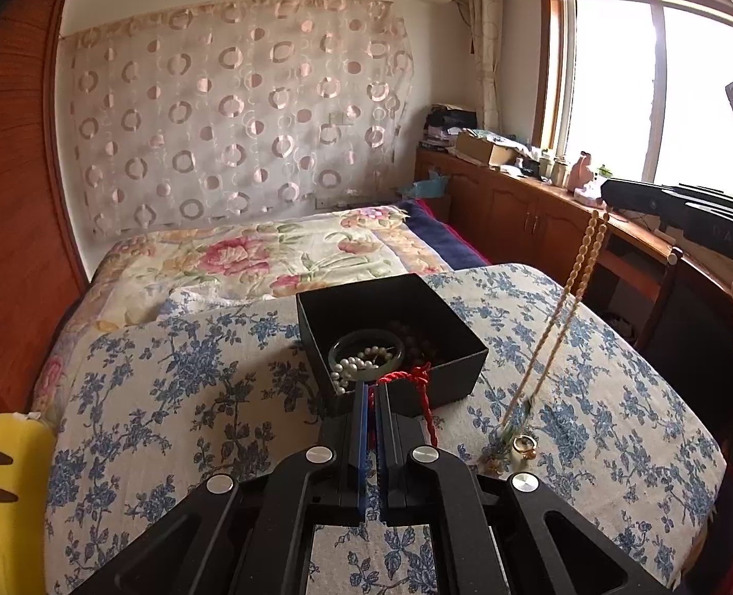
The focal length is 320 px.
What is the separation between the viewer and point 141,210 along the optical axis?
1626 mm

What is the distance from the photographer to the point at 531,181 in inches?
57.27

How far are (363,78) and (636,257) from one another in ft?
6.147

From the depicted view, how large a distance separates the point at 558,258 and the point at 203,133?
2.086 meters

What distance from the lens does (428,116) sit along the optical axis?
2043mm

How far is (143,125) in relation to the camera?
53.74 inches

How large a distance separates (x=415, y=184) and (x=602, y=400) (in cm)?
176.1

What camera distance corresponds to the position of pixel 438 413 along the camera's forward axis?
10.05 inches

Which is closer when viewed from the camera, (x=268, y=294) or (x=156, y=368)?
(x=156, y=368)

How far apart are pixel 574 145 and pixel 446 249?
4.242ft

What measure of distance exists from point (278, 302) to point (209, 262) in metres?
0.837

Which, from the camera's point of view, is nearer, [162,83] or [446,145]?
[162,83]

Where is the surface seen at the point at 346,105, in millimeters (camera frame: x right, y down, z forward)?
(-136, -1261, 1812)

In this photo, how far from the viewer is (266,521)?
5.1 centimetres

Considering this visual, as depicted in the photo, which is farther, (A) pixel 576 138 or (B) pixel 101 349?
(A) pixel 576 138

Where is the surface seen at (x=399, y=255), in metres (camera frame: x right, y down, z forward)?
(0.119, -0.153, 1.144)

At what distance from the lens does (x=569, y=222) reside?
1.205m

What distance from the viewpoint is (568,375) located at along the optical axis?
29.0 centimetres

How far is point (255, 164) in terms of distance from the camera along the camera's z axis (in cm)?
182.8

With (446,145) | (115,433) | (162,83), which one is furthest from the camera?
(446,145)

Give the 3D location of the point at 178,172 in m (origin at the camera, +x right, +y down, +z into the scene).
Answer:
(-1.168, -0.794, 1.631)

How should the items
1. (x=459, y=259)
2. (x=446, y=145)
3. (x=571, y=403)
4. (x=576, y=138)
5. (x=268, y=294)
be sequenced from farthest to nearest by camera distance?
(x=446, y=145) → (x=576, y=138) → (x=459, y=259) → (x=268, y=294) → (x=571, y=403)

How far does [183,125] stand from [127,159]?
417mm
